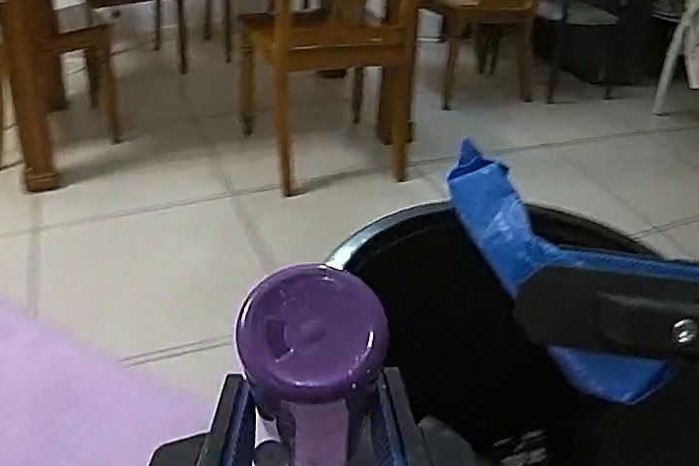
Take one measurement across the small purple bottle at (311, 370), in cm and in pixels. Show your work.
Real span ≈ 2.3 cm
Edges: (252, 390), (387, 345)
Span in the image = sqrt((387 - 252)^2 + (390 - 345)^2) = 142 px
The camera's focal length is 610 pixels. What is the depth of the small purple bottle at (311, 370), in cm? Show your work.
Distance from the camera = focal length * real span / span in the image = 610 * 2.3 / 142 = 9.9 cm
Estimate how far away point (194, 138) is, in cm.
231.2
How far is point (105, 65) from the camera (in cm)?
211.8
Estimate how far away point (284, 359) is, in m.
0.095
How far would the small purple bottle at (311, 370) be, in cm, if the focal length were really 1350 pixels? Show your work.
Distance from the camera = focal length * real span / span in the image = 1350 * 2.3 / 142 = 21.9 cm
